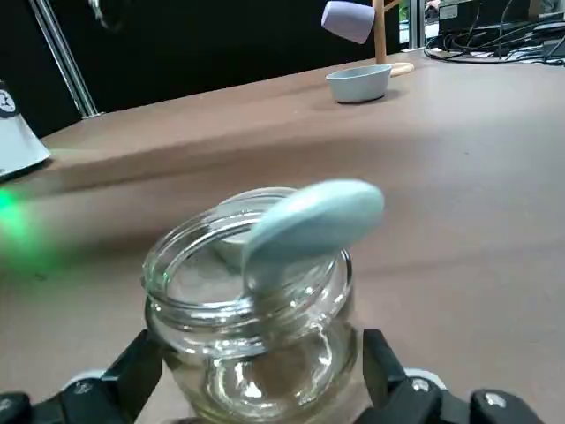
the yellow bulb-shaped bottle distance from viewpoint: not in the image
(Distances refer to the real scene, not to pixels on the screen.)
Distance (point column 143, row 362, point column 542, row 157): 0.340 m
